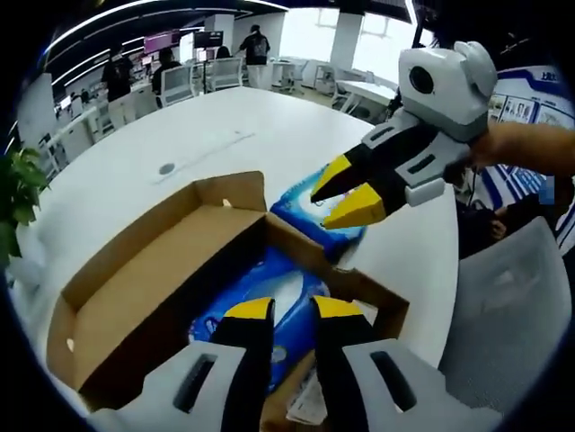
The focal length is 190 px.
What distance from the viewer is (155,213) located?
21.2cm

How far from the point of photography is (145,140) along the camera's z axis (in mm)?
420

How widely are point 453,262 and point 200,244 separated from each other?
41.1 centimetres

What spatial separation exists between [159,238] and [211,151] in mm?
252

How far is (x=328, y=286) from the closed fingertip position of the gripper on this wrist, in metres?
0.059

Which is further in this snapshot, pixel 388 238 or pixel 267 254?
pixel 388 238

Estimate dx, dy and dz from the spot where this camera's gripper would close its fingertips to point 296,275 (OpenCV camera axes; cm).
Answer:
(0.4, 0.5, 4.3)

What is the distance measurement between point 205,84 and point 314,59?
9.511 feet

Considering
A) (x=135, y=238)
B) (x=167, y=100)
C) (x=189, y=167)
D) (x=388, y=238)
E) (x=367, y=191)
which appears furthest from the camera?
(x=167, y=100)

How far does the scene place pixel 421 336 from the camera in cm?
17.7

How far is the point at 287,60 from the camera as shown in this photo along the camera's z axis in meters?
3.838

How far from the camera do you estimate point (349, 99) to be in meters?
1.835

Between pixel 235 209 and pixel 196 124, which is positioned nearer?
pixel 235 209

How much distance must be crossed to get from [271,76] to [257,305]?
4600 mm

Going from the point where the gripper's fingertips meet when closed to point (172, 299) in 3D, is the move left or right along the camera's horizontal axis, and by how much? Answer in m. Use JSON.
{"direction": "left", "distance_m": 0.087}

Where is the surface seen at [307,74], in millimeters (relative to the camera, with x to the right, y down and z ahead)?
(344, -3673, 4006)

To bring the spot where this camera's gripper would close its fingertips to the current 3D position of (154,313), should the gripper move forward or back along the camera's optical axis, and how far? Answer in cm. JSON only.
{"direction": "back", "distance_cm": 2.8}

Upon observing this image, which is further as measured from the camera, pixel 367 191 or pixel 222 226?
pixel 222 226

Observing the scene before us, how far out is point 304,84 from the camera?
4191 mm

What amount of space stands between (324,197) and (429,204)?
352 millimetres

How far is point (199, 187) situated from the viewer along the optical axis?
0.841 ft

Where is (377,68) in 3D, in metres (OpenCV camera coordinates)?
(1.989, -3.479, 3.235)

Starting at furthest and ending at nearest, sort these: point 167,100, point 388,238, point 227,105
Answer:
point 167,100
point 227,105
point 388,238

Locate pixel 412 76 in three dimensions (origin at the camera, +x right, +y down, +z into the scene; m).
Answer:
(0.087, -0.101, 0.092)

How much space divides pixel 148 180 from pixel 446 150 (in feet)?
1.523

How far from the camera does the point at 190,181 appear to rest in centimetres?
31.8

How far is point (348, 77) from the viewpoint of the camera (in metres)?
3.535
